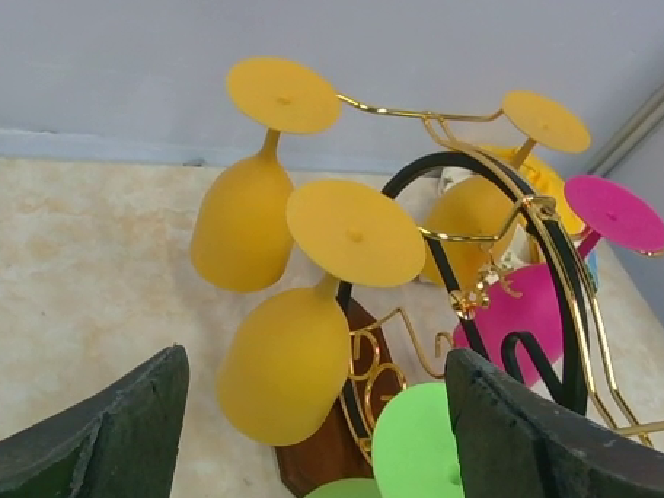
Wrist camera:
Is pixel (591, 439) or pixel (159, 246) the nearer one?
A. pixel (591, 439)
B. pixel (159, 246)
A
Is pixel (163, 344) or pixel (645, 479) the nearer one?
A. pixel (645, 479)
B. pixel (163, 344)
A
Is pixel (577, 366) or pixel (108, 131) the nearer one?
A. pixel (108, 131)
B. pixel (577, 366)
B
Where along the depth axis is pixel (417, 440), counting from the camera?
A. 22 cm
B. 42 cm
A
